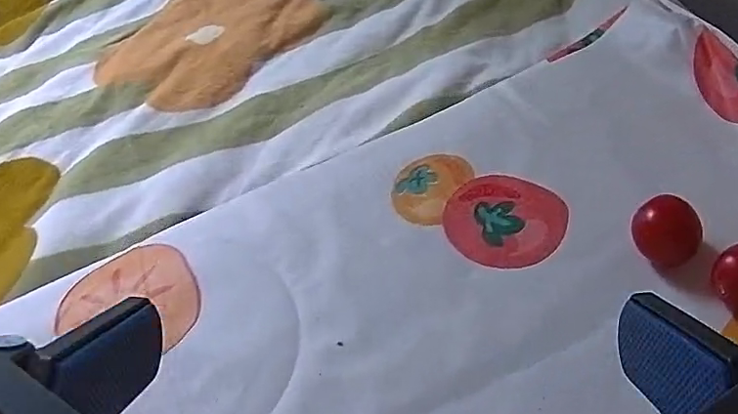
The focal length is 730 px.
Which one is more in the foreground, the rounder cherry tomato @ <665, 229> or the printed pink tomato @ <501, 221>? Answer: The rounder cherry tomato is nearer the lens.
How wide is the printed pink tomato @ <501, 221> from the gripper's point of view? Answer: 5.9 cm or so.
Give me the direct distance from the printed pink tomato @ <501, 221> to the rounder cherry tomato @ <665, 229>. Answer: 8.0 cm or so.
